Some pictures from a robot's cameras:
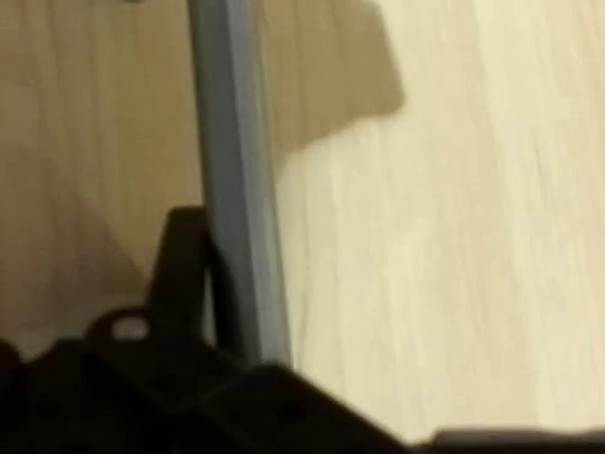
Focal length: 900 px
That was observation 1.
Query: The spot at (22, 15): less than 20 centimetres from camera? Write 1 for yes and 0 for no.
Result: 1
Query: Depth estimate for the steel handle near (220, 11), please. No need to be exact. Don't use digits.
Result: Fourteen centimetres.
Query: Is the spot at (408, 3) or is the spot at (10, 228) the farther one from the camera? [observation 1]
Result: The spot at (408, 3).
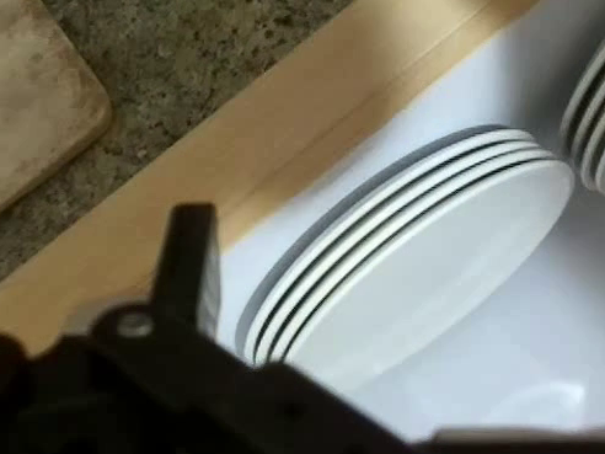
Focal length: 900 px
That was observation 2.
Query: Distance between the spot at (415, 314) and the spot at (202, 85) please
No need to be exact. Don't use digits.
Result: Thirty centimetres.
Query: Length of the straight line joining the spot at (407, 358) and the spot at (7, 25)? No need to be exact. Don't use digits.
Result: Forty-five centimetres.
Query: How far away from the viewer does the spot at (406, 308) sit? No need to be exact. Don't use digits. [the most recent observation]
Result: Fifty-four centimetres.
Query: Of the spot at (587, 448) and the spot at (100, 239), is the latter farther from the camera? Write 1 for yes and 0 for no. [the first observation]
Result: 1
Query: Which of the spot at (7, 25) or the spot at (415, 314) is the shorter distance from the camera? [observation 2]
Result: The spot at (415, 314).
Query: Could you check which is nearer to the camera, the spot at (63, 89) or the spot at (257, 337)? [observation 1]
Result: The spot at (257, 337).
